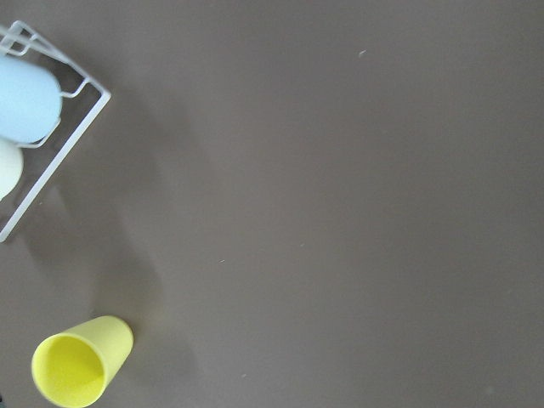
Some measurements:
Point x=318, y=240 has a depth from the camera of 42.2 centimetres.
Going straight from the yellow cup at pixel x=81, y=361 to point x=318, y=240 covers 29.0 centimetres.
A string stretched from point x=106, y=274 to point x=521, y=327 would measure 45.0 centimetres.
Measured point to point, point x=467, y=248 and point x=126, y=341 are 37.6 centimetres apart.
